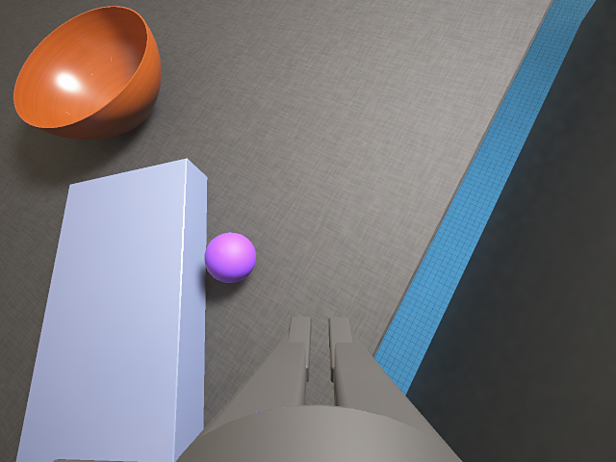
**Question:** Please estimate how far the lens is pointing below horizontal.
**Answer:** 68 degrees

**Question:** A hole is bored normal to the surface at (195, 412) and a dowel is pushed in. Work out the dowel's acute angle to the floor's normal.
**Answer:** 90 degrees

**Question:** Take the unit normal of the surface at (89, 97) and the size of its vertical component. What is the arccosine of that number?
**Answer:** 43 degrees

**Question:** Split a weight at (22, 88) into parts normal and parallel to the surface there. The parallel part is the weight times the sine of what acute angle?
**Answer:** 85 degrees

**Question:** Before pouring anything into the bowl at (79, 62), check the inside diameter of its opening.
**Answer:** 6 in

